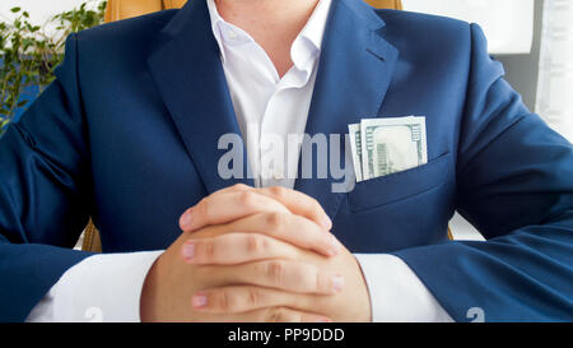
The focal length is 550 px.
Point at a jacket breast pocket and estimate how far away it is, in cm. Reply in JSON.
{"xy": [400, 184], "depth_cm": 56.5}
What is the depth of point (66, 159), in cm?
60.0
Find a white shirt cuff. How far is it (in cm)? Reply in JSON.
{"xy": [98, 290], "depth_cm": 44.0}
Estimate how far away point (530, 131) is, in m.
0.576
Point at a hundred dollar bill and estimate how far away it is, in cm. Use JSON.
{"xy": [392, 145], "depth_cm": 57.2}
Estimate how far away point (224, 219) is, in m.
0.424
